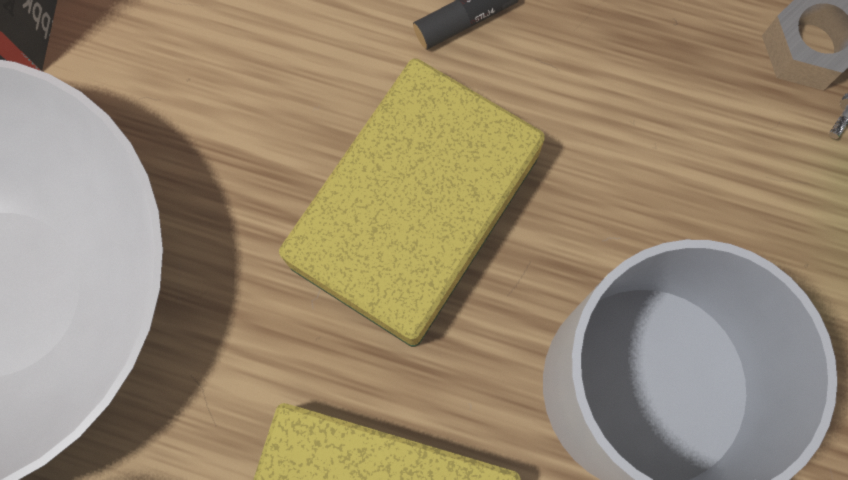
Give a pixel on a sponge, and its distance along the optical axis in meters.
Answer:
(413, 201), 0.377 meters

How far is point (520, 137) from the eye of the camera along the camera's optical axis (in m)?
0.383

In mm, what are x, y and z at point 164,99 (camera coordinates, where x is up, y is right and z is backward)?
(66, -123, -423)

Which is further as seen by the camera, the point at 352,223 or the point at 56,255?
the point at 56,255

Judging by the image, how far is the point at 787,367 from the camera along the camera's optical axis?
33.8 cm

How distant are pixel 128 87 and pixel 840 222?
1.100 ft

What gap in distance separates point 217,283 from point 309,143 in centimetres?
7.7

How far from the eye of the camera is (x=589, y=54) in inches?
16.74

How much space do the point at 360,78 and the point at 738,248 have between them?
0.195 metres

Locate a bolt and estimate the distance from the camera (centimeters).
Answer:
[841, 119], 40.8 centimeters

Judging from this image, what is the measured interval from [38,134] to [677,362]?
11.65 inches

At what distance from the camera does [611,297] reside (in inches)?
15.49

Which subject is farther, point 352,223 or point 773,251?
point 773,251

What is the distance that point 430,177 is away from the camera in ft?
1.245

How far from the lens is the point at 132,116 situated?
1.380 feet

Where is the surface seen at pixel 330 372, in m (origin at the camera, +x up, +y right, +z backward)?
(-0.058, -0.041, -0.391)

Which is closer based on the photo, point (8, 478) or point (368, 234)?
point (8, 478)

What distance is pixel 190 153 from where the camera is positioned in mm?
416

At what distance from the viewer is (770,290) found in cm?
32.4
